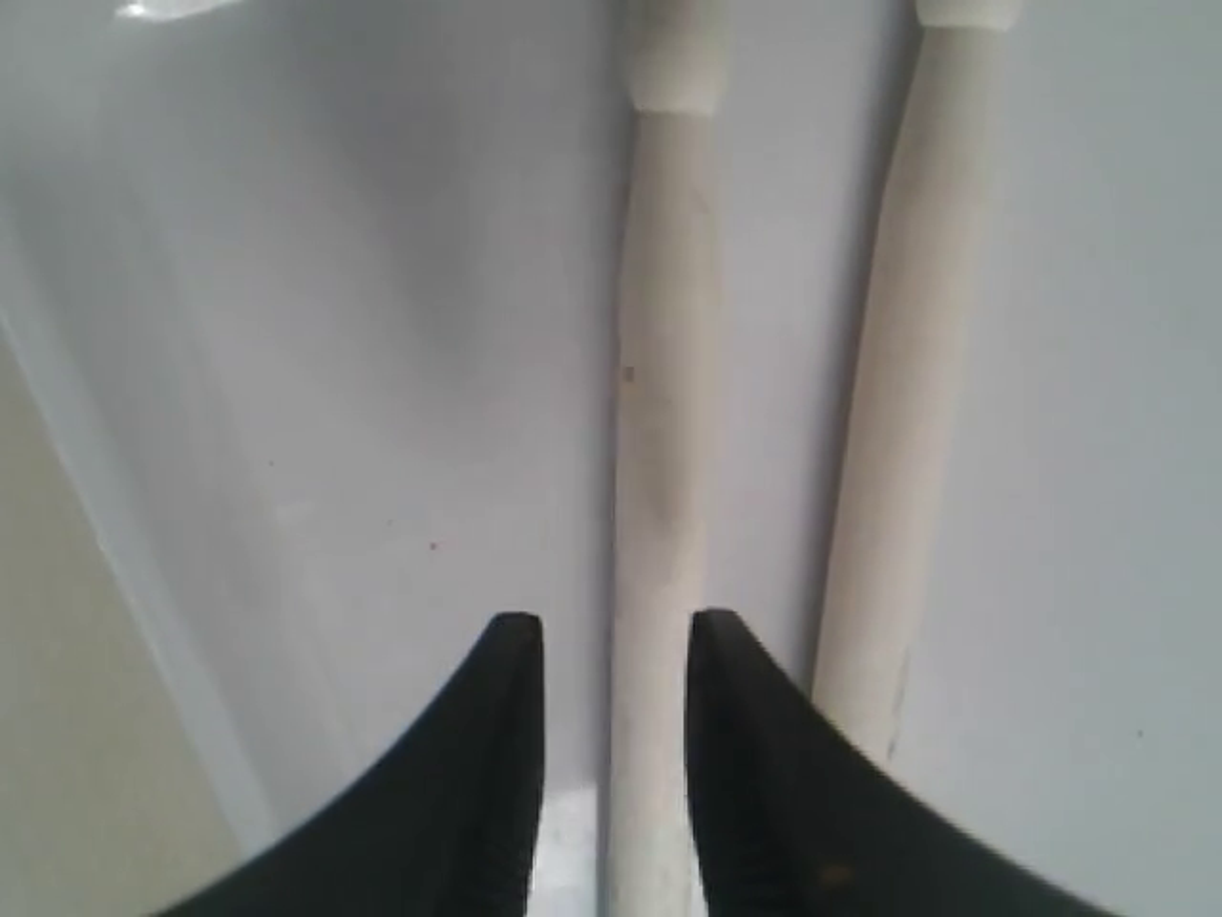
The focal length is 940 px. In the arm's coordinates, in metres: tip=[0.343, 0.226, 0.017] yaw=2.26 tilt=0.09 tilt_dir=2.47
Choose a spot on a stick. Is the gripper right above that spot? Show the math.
Stick: at (936, 191)
Going straight down, the gripper lands at: (597, 567)
Error right in the picture ≈ 0.050 m
Error up in the picture ≈ 0.059 m
Picture right, in the arm's axes = (cos(yaw), sin(yaw)) = (cos(2.26), sin(2.26)) = (-0.636, 0.772)
Picture up, in the arm's axes = (-sin(yaw), cos(yaw)) = (-0.772, -0.636)
Move = error right · picture right + error up · picture up = 0.050 · (-0.636, 0.772) + 0.059 · (-0.772, -0.636) = (-0.077, 0.001) m
Target = tip + move = (0.343, 0.226) + (-0.077, 0.001) = (0.266, 0.227) m
Length of the move = √((-0.077)² + 0.001²) = 0.077 m
Lined up (within 0.02 m)? 0.077 ≥ 0.02, so no
